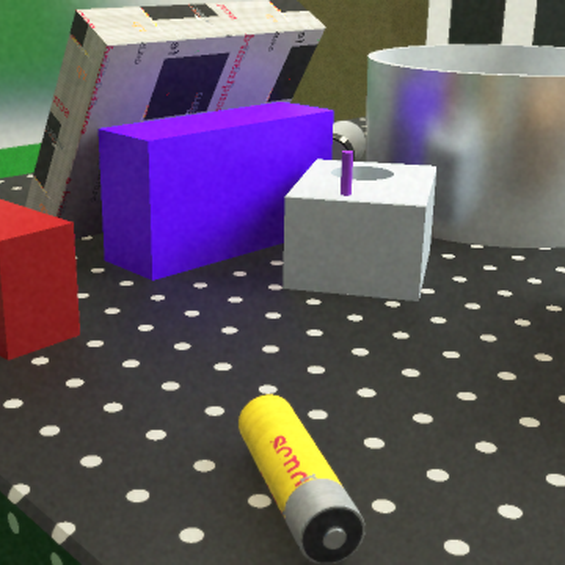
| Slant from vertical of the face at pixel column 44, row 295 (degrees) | 0 |
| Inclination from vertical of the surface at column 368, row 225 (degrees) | 0 |
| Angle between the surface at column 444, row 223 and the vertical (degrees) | 4 |
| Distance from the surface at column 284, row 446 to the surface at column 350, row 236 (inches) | 5 |
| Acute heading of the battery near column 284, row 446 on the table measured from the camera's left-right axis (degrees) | 73 |
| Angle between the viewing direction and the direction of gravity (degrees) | 70 |
